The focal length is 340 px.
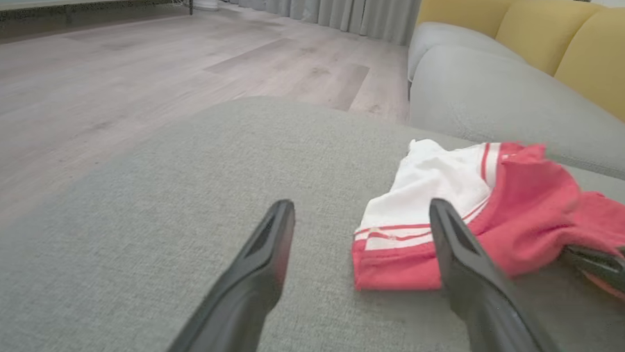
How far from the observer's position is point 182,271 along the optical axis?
0.210m

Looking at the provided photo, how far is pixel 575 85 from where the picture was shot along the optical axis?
1.213m

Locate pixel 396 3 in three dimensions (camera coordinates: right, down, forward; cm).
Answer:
(85.6, -174.9, 336.7)

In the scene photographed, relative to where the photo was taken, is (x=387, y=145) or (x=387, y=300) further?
(x=387, y=145)

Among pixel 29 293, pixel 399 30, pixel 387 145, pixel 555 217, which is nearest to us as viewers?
pixel 555 217

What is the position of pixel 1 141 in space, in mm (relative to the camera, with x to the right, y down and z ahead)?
(-855, -94, 1030)

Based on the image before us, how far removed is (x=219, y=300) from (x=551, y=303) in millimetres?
228

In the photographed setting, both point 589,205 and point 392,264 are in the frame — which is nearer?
point 392,264

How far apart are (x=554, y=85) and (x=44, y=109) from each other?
1.687 metres

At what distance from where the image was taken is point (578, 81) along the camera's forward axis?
120.2 cm

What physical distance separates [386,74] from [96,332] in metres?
2.310

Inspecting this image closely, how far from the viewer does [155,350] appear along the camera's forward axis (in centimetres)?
17.3

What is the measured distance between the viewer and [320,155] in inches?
13.40

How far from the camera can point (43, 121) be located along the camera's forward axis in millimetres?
1148

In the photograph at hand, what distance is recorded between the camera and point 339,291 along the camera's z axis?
0.202 meters

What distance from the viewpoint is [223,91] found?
1.518 metres

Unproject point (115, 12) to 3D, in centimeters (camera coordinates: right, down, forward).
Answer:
(-133.0, -111.6, 249.9)

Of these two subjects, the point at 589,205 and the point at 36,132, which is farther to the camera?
the point at 36,132

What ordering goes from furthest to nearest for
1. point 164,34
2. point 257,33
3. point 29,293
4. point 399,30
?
point 399,30
point 257,33
point 164,34
point 29,293

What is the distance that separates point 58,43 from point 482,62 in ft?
6.321

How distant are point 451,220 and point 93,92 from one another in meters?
1.560

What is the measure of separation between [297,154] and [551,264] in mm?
239

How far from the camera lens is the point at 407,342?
17.7 centimetres
